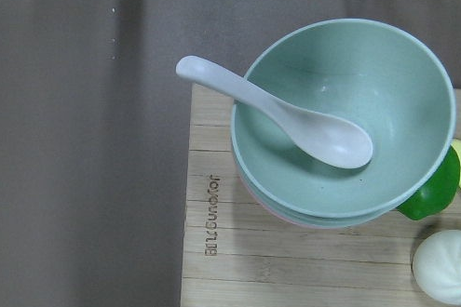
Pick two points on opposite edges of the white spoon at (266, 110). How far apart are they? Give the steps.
True size: about 15.1 cm
Edge pixels: (176, 72), (371, 156)
Size in pixels = sqrt((371 - 176)^2 + (156 - 72)^2) = 212 px
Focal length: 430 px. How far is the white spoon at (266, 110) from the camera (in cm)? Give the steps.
Depth = focal length * true size / size in pixels = 430 * 15.1 / 212 = 30.6 cm
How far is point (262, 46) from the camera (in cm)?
39.6
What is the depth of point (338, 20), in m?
0.29
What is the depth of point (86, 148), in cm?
40.1
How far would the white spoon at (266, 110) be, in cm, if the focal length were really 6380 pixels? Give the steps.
Depth = focal length * true size / size in pixels = 6380 * 15.1 / 212 = 454.4 cm
